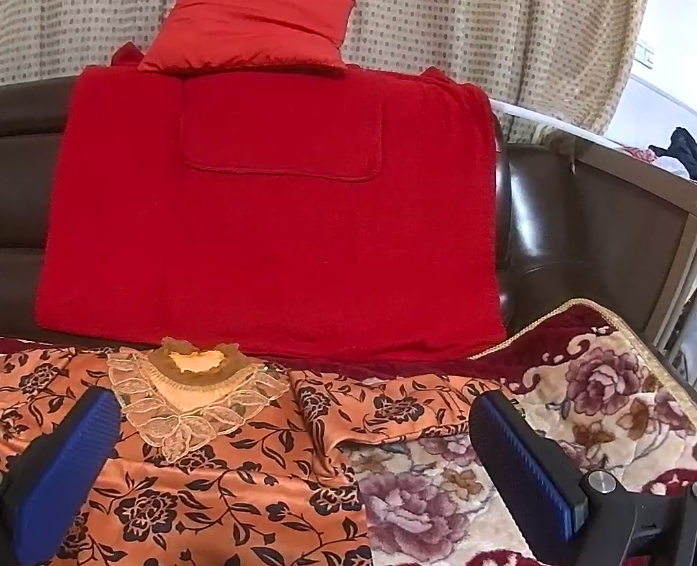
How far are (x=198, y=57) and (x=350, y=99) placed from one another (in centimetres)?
29.4

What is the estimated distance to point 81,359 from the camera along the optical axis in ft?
1.72

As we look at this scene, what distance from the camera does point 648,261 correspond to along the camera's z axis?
749 millimetres

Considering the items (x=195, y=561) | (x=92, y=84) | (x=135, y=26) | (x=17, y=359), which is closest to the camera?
(x=195, y=561)

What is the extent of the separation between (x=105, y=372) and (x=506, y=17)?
3.803ft

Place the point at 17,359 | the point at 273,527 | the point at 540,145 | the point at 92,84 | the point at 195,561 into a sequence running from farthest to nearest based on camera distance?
the point at 540,145 → the point at 92,84 → the point at 17,359 → the point at 273,527 → the point at 195,561

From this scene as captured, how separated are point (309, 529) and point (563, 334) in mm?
533

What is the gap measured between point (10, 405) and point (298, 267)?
49.0cm

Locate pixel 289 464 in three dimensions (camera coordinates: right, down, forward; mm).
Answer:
(-62, 208, 446)

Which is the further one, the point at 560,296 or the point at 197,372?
the point at 560,296

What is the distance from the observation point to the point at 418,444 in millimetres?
513

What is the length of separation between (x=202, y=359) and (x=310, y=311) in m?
0.19

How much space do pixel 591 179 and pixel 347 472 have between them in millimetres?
894

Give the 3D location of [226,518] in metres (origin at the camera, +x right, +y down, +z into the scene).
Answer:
(-0.112, 0.234, 0.356)

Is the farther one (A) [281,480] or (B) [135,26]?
(B) [135,26]

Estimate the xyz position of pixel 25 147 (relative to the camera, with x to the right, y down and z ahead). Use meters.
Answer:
(-0.599, -0.253, 0.588)

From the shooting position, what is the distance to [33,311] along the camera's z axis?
561 mm

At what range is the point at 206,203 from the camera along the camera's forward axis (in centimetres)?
65.5

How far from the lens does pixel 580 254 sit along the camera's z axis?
2.987 feet

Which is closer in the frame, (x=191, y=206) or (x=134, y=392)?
(x=134, y=392)

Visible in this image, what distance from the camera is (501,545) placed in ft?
1.25

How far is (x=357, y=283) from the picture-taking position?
0.70 metres

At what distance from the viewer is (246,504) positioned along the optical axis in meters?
0.38
